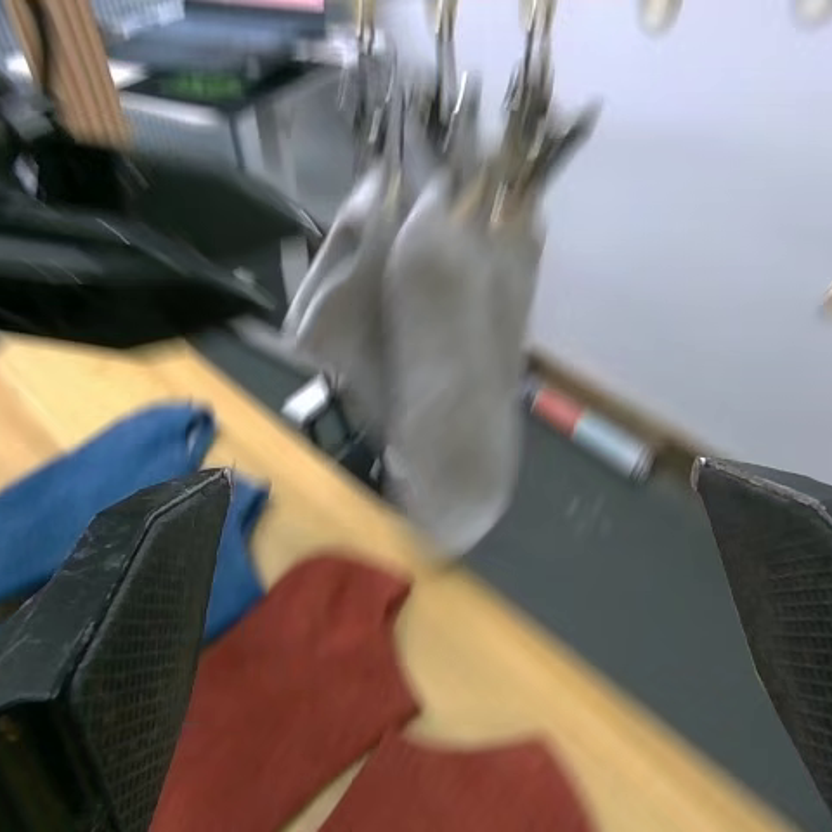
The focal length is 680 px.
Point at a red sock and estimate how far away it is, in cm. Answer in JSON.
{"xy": [300, 689], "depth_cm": 27.3}
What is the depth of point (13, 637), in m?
0.063
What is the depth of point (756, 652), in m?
0.088
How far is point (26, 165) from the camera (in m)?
0.145
